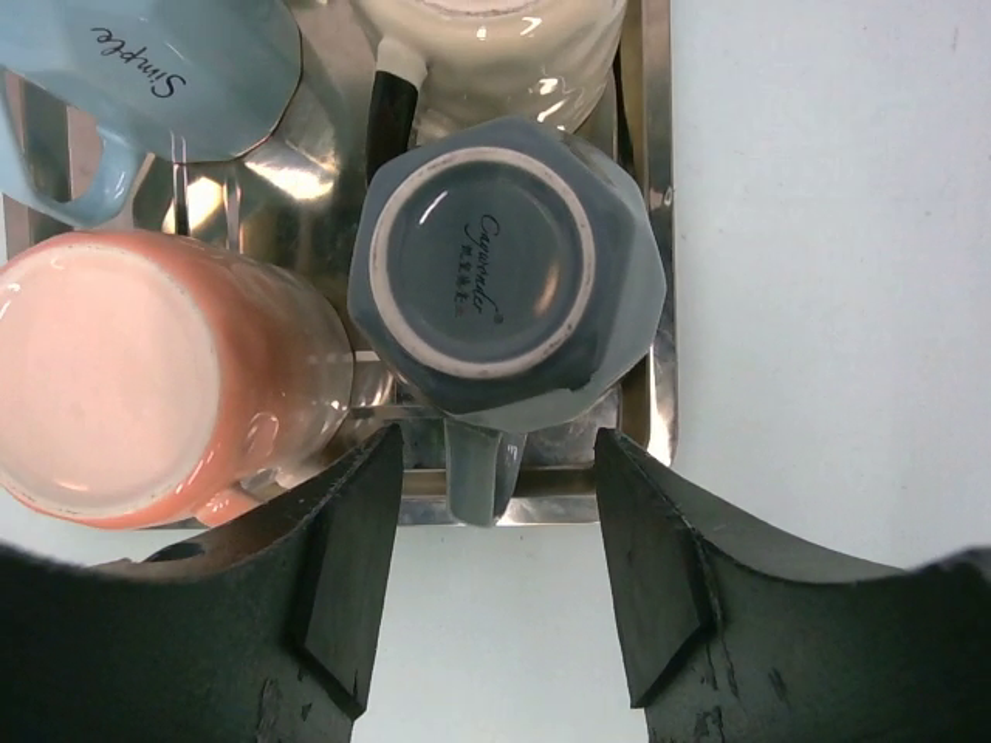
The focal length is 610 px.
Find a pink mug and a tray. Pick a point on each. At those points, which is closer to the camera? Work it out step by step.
Pink mug: pixel (177, 372), depth ≈ 15.3 cm
Tray: pixel (284, 205), depth ≈ 24.1 cm
Comparison: 15.3 < 24.1
Closer: pink mug
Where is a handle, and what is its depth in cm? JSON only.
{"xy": [483, 455], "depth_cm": 16.6}
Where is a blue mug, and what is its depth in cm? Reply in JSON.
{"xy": [183, 81], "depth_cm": 18.7}
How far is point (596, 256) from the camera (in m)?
0.118
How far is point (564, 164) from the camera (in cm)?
11.8
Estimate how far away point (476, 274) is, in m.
0.122
